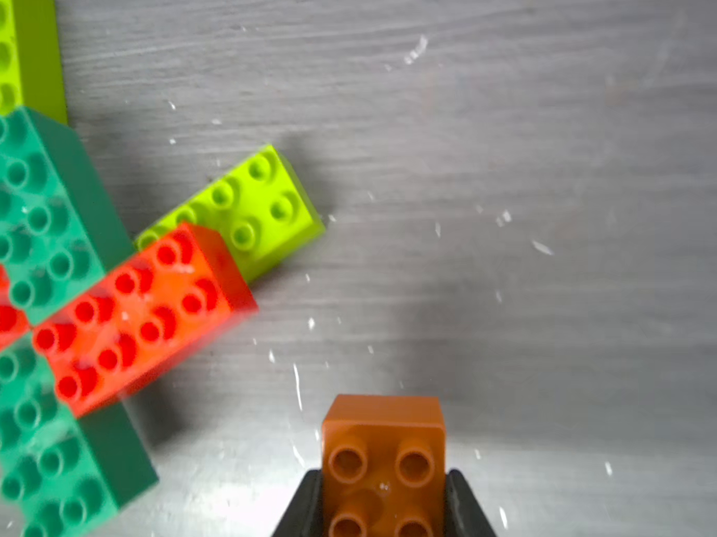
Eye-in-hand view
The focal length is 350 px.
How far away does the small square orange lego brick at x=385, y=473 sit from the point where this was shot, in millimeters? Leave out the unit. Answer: 79
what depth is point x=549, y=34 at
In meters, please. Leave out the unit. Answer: 0.134
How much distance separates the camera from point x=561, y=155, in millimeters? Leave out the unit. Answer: 130
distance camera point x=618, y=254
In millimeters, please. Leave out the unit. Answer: 123
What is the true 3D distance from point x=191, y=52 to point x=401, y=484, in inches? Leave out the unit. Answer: 7.1
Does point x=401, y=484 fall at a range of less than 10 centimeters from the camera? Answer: yes
